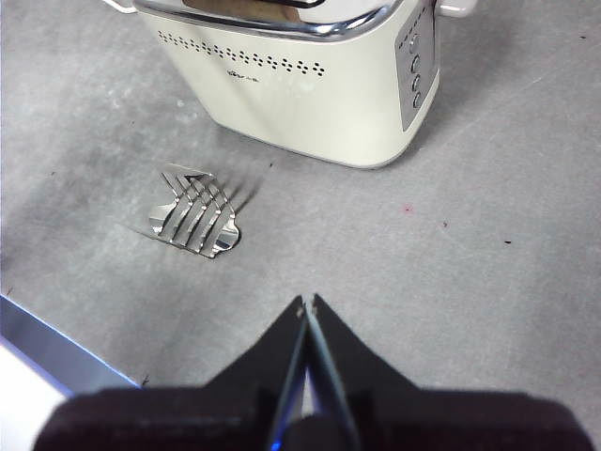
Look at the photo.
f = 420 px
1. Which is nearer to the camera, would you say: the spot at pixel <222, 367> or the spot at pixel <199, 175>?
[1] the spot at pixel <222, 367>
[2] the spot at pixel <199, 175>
1
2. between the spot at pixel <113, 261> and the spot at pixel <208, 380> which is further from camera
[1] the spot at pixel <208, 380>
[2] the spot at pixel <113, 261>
2
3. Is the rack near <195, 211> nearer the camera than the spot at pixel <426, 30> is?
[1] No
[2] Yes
1
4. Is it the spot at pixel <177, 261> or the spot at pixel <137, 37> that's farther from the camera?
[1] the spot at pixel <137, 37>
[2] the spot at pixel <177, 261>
1
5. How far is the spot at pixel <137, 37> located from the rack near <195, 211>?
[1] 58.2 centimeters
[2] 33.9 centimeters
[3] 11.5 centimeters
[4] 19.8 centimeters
2
